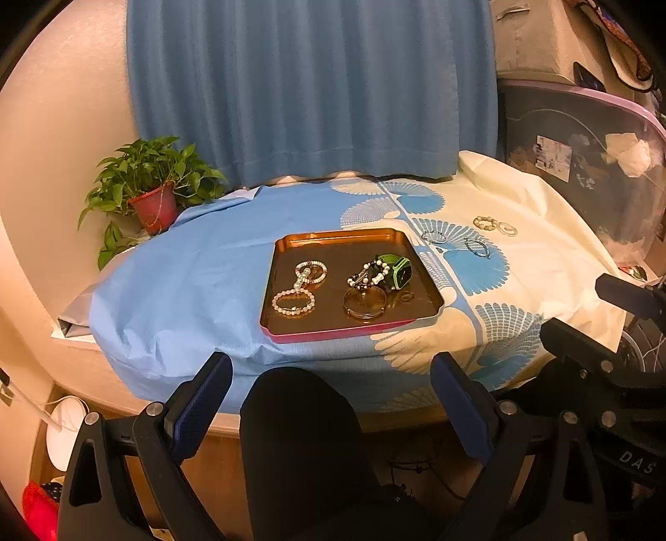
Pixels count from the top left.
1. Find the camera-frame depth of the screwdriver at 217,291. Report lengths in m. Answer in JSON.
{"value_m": null}
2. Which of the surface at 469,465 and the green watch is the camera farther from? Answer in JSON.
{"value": "surface at 469,465"}
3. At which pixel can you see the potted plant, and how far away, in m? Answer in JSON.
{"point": [152, 199], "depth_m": 0.550}
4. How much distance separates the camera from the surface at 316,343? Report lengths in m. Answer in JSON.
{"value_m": 0.314}
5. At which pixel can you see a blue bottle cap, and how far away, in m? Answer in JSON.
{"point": null, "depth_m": null}
